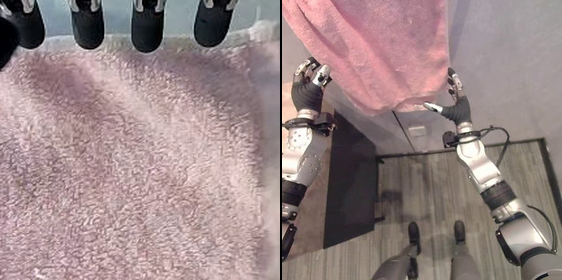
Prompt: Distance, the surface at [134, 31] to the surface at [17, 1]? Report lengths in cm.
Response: Straight line: 5.4 cm.

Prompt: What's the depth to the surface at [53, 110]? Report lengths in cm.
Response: Somewhere near 20.0 cm.

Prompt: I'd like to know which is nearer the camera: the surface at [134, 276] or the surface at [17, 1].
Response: Should be the surface at [17, 1].

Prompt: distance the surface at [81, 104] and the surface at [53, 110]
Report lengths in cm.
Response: Approximately 1.4 cm.

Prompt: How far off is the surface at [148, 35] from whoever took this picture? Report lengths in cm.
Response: The surface at [148, 35] sits about 18.1 cm away.

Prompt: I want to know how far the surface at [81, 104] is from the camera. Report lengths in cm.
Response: The depth is 20.1 cm.

